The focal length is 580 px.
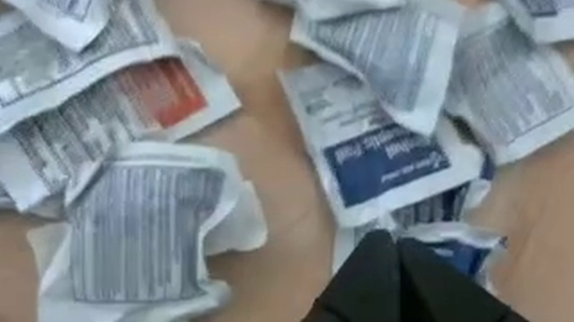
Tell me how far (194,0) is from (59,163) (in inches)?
2.31

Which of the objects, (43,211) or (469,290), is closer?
(469,290)

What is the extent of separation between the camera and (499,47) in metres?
0.181

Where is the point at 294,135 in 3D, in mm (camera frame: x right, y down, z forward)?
(3, -8, 170)

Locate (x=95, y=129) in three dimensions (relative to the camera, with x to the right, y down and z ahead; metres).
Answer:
(-0.050, -0.008, 0.158)

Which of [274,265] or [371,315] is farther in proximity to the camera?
[274,265]

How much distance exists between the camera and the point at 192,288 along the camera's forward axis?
0.154 meters

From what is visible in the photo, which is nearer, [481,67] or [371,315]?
[371,315]

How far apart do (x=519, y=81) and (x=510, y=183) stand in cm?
3.3

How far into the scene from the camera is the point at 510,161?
17.5 cm

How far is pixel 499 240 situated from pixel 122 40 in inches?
4.87

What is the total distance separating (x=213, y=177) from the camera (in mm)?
156

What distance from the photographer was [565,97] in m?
0.181

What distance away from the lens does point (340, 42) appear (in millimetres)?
171

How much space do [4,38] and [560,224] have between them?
0.170 metres

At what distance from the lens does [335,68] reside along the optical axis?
0.566ft

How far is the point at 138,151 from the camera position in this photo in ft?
0.507

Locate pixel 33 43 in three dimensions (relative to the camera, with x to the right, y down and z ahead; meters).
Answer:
(-0.065, -0.030, 0.158)

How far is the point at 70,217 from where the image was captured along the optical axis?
0.152 metres

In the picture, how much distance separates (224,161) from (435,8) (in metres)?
0.082
